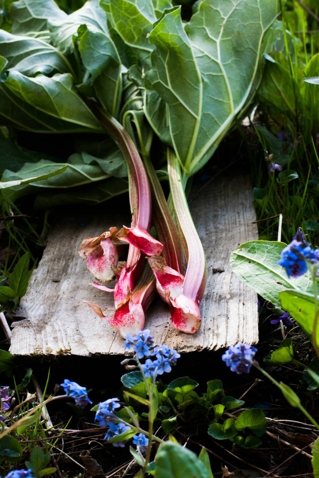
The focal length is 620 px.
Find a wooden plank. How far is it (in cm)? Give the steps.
Position in the image: (94, 333)
Edges: (14, 323), (257, 237)
Span in pixels = √((257 − 14)² + (323 − 237)²) = 258 px
Real span ≈ 25.0 cm
Distance from the camera = focal length × real span ÷ span in pixels = 620 × 25.0 ÷ 258 = 60.1 cm
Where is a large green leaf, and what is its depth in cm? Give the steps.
Position in the image: (171, 84)
Edges: (167, 13), (187, 166)
Span in pixels = √((187 − 167)² + (166 − 13)²) = 154 px
Real span ≈ 16.4 cm
Distance from the camera = focal length × real span ÷ span in pixels = 620 × 16.4 ÷ 154 = 66.0 cm
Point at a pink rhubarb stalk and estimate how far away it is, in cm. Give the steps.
Position in the image: (134, 236)
Edges: (111, 116), (134, 334)
Span in pixels = √((134 − 111)² + (334 − 116)²) = 219 px
Real span ≈ 21.1 cm
Distance from the camera = focal length × real span ÷ span in pixels = 620 × 21.1 ÷ 219 = 59.7 cm
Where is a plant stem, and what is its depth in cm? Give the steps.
Position in the image: (189, 234)
Edges: (168, 148), (200, 298)
Span in pixels = √((200 − 168)² + (298 − 148)²) = 153 px
Real span ≈ 14.9 cm
Distance from the camera = focal length × real span ÷ span in pixels = 620 × 14.9 ÷ 153 = 60.4 cm
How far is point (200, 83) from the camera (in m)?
0.660
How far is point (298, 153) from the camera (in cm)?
75.2
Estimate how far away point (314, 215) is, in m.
0.684
